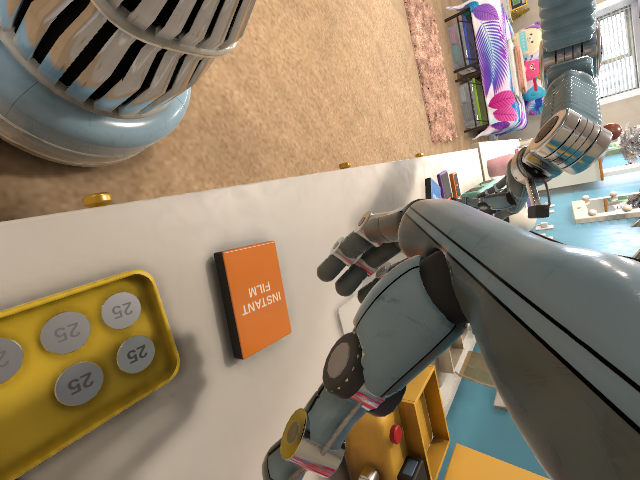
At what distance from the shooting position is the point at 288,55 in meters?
1.617

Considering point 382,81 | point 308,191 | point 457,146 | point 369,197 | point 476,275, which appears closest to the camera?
point 476,275

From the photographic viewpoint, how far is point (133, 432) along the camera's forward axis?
21.5 cm

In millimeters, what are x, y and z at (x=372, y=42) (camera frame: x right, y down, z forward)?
(385, -1450, 2422)

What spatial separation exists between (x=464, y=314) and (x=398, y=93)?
2.963 metres

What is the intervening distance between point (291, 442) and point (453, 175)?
0.863 metres

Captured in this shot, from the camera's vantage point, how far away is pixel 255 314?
0.943 feet

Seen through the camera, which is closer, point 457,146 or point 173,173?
point 173,173

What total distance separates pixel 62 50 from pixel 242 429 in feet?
2.155

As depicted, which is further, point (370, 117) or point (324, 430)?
point (370, 117)

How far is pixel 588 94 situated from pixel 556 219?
6.061 feet

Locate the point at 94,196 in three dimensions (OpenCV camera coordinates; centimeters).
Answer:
(-21.8, -4.2, 31.8)

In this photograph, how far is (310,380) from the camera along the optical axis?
1.165 feet

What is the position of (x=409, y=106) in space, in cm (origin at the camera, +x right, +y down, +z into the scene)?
(78.5, -117.1, 289.3)

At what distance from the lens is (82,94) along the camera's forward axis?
0.640m

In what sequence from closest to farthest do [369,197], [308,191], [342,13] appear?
[308,191] < [369,197] < [342,13]

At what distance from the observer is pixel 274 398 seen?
31.2cm

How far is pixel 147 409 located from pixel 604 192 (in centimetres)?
322.9

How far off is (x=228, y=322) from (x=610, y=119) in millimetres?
6895

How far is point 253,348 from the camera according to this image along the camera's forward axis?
0.924ft

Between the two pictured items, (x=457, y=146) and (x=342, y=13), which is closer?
(x=342, y=13)

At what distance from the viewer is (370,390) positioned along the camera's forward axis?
11.1 centimetres

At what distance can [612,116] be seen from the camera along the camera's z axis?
5062mm
